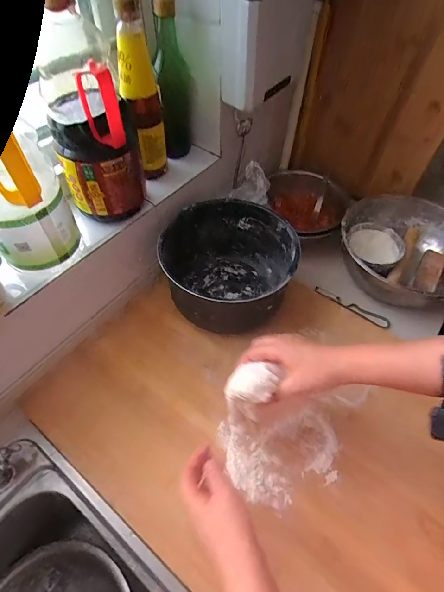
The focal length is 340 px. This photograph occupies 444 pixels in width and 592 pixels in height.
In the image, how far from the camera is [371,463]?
510 millimetres

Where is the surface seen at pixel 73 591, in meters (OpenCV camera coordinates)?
(-0.242, 0.484, 0.556)

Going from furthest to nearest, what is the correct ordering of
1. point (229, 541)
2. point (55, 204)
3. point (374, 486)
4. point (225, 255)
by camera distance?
point (225, 255)
point (374, 486)
point (55, 204)
point (229, 541)

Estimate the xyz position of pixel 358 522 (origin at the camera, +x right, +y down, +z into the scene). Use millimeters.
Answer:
(187, 313, 468)

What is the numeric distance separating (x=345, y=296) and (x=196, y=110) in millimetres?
476

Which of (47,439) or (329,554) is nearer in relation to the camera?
(329,554)

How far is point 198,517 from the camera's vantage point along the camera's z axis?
33.4 cm

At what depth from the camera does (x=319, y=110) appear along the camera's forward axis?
87.7 cm

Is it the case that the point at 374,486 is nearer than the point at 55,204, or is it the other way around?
the point at 55,204

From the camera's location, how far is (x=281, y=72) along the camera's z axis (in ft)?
2.538

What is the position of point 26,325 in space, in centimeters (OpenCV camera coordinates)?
(-41.8, 6.3, 72.5)

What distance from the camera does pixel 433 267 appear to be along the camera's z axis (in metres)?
0.720

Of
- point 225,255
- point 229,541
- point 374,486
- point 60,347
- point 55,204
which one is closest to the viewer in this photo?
point 229,541

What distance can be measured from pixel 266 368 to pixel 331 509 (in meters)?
0.236

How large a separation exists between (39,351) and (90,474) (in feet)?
1.151

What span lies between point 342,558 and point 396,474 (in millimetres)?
141

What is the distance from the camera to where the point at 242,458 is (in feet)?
1.659

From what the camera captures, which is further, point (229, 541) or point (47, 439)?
point (47, 439)

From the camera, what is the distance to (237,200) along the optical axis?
0.646 m

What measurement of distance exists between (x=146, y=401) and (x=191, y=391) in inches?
2.93

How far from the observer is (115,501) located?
479 mm

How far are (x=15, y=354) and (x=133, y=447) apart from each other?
1.252 feet

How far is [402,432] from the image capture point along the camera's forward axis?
527mm
